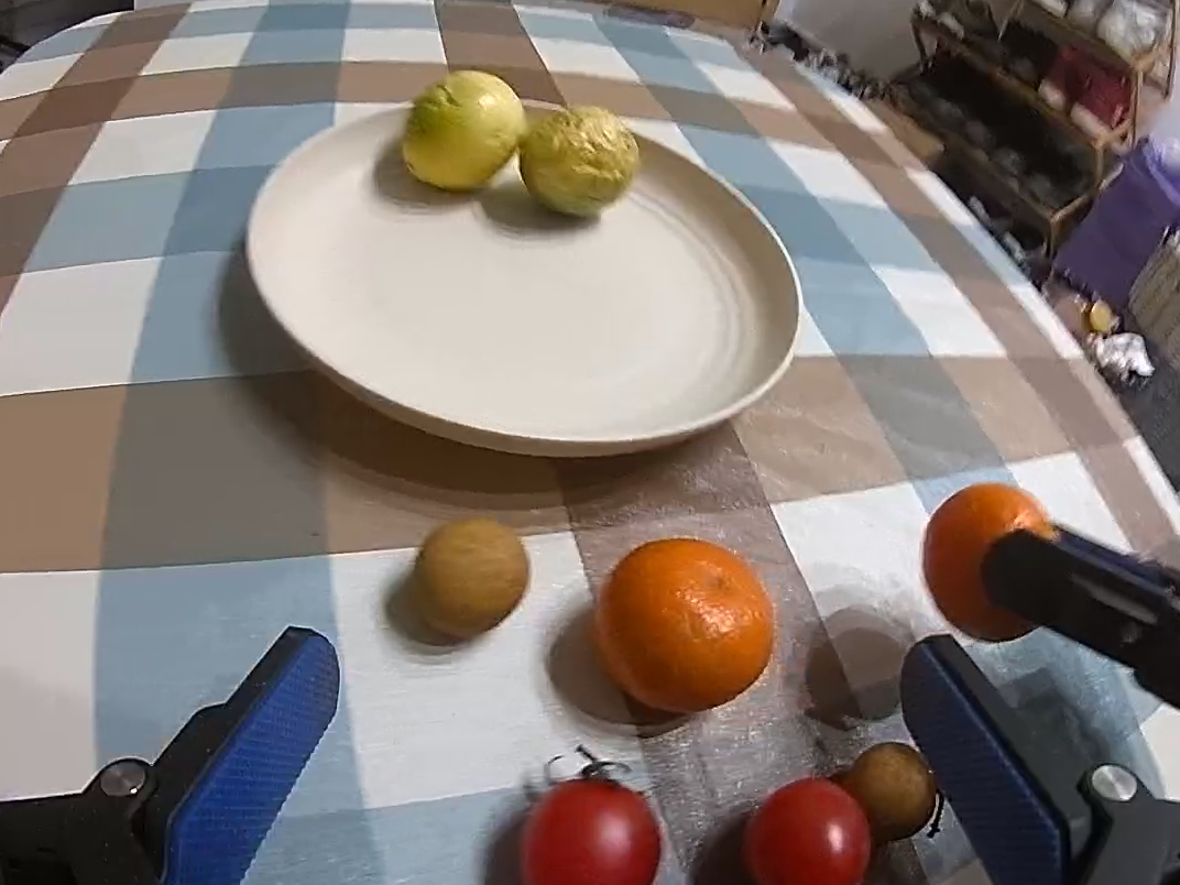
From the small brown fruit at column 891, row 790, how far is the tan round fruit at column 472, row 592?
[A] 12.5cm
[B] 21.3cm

A

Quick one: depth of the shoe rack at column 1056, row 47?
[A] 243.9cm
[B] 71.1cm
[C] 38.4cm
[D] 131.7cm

D

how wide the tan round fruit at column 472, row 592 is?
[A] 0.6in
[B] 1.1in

B

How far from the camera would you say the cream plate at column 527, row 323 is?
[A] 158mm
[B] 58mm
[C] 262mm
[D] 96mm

C

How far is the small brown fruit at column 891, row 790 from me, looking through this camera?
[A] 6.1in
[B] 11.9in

A

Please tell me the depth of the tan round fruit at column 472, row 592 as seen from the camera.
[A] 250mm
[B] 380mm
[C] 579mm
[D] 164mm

D

